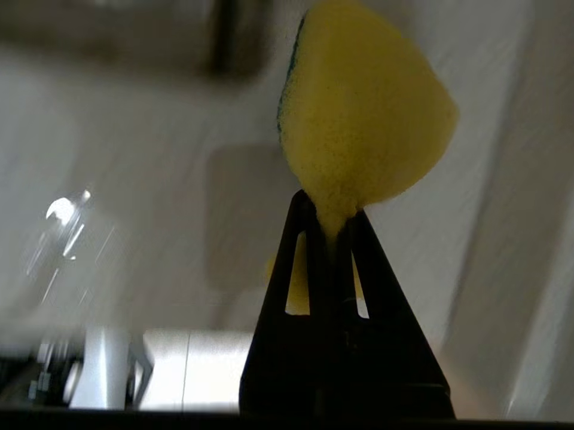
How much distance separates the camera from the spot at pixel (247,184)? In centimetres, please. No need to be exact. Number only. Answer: 14
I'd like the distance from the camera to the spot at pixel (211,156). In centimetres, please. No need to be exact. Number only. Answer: 14
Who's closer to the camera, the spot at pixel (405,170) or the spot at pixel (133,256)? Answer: spot at pixel (405,170)
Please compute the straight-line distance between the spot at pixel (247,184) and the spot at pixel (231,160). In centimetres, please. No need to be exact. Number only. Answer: 1
